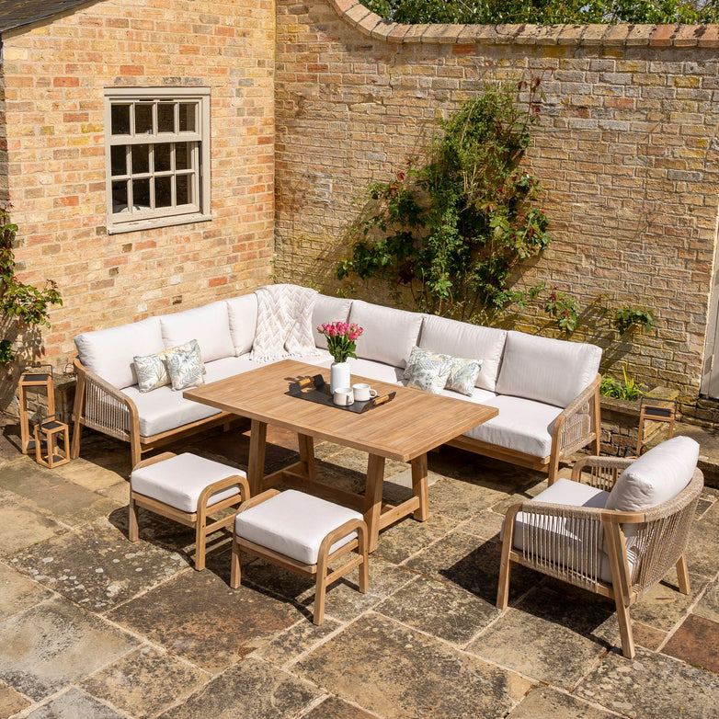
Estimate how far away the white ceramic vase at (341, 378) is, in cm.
621.9
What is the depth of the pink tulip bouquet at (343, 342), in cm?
632.8
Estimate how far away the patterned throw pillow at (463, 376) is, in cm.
718.0
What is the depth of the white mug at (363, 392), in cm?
607.4
